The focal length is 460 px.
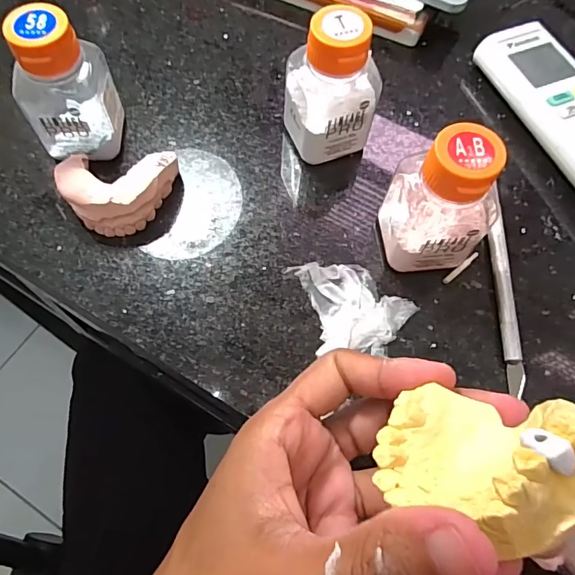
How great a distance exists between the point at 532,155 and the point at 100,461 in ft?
1.59

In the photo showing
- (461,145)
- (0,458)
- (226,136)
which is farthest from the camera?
(0,458)

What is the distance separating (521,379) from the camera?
0.726 ft

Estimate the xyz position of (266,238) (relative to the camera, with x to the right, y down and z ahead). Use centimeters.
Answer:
(-1.1, -2.7, 25.2)

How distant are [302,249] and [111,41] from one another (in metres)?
0.20

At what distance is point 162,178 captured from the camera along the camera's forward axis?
24.0 cm

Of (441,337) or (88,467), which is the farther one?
(88,467)

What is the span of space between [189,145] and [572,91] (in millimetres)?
223

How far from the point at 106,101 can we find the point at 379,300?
17.9cm

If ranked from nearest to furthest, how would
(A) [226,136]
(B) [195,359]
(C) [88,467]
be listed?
(B) [195,359], (A) [226,136], (C) [88,467]

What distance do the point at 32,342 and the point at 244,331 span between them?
98.7cm

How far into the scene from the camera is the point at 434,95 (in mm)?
301

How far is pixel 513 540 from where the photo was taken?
11.7 cm

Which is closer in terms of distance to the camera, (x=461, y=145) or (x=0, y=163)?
(x=461, y=145)

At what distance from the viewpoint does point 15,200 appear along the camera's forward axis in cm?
25.3

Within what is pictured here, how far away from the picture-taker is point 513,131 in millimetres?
290

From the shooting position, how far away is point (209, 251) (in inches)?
9.71

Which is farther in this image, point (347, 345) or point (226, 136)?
point (226, 136)

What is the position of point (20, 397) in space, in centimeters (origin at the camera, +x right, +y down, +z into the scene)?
(-60.5, 24.9, 101.8)

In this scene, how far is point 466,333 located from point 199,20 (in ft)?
0.88

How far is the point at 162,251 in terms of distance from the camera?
0.24 meters

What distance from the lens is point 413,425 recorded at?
0.479ft

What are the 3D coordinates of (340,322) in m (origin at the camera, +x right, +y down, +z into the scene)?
(0.026, 0.018, 0.233)
